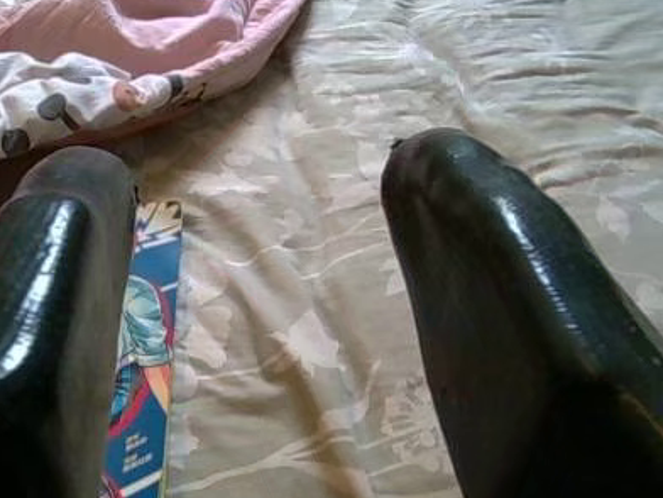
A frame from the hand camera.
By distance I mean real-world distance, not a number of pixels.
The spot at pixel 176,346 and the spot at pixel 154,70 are 24.1 cm apart.
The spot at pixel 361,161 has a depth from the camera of 49.7 cm.
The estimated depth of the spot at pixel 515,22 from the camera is 65.1 cm.
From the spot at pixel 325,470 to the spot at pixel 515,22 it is 48.0 cm.
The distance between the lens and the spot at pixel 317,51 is 59.3 cm.
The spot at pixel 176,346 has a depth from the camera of 36.7 cm.
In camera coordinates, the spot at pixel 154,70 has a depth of 50.6 cm.
